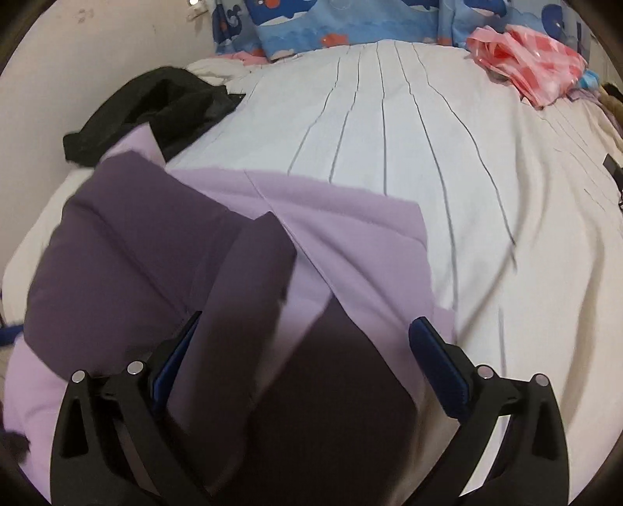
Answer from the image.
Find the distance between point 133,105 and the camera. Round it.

39 cm

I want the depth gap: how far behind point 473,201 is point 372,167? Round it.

6 cm

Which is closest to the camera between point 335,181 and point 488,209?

Point 488,209

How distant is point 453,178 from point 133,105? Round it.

70 cm

